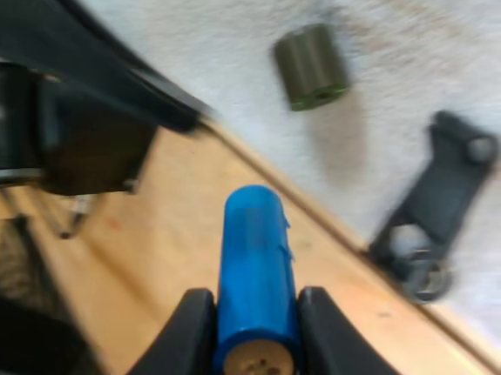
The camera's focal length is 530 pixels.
### one word, left or right: which side of the dark cylinder is the black bracket on in the picture? Format: JSON
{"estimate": "right"}

### Would the dark cylinder turn out too wide for fingers spreading to 0.027 m? Format: JSON
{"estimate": true}

### Which way in the image, up or down, should the robot move the black bracket to put it at the dark cylinder? Format: JSON
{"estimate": "up"}

